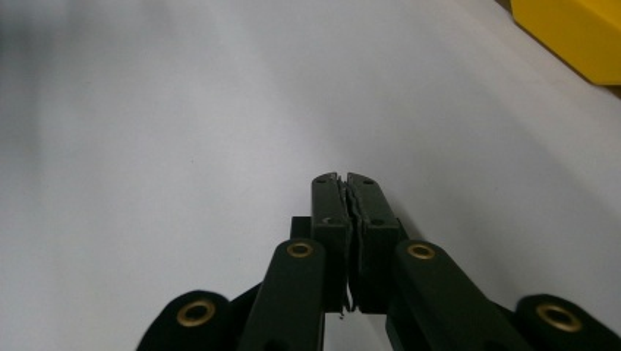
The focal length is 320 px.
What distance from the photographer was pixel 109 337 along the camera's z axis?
0.111 m

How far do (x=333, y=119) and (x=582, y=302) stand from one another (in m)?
0.108

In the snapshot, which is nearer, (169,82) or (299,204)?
(299,204)

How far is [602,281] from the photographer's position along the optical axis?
0.102 metres

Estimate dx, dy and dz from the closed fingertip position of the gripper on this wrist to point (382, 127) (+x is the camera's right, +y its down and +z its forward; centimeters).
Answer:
(2.2, -2.7, 2.4)

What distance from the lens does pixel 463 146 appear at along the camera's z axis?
0.128 m

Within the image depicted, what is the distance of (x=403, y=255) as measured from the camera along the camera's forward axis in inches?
2.60

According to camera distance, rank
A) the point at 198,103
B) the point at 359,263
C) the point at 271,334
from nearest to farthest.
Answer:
the point at 271,334
the point at 359,263
the point at 198,103

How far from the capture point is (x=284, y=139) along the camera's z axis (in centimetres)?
13.9

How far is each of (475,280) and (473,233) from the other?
0.053 feet

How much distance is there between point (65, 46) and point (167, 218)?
0.134 meters

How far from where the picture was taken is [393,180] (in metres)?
0.125

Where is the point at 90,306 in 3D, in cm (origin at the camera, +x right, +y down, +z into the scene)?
(-8.1, 4.8, 11.6)

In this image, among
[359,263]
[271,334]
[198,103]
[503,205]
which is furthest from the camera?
[198,103]

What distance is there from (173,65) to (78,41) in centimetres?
6.6

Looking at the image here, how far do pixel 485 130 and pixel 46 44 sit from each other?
0.237 meters

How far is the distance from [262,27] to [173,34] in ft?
0.167

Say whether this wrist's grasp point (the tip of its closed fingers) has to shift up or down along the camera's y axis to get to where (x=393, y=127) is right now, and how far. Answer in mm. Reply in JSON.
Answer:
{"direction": "up", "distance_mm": 27}

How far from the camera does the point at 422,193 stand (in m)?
0.121

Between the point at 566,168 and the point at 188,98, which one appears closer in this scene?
the point at 566,168

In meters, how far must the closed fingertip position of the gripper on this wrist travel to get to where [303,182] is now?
0.020

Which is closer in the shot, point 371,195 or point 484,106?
point 371,195

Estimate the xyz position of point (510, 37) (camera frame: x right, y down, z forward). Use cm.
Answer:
(9.6, -6.6, 15.1)

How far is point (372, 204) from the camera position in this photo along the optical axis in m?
0.081

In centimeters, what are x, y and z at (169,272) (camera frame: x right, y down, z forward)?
(-5.3, 3.6, 11.9)

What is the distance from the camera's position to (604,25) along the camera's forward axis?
0.121 meters

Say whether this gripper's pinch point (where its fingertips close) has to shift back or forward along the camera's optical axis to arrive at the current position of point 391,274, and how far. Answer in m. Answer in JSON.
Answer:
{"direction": "back", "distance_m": 0.041}
